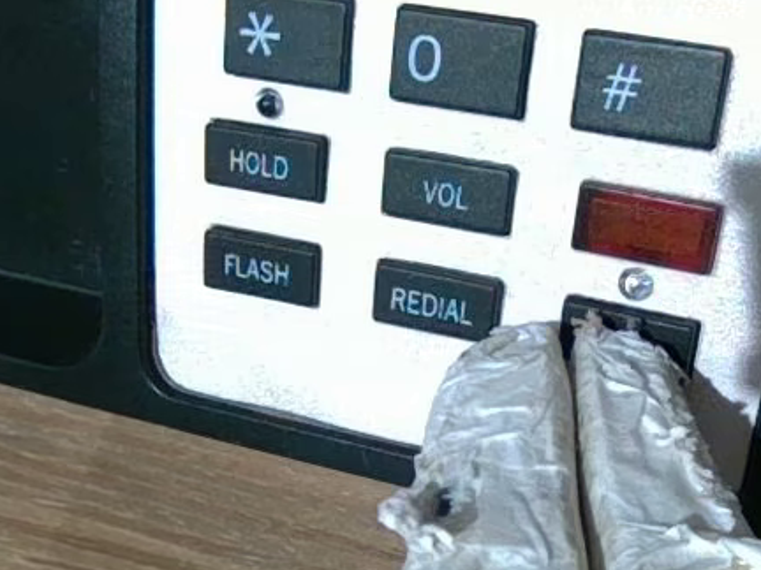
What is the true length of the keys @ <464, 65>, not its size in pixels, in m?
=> 0.014 meters
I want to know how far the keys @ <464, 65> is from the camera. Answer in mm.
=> 113 millimeters
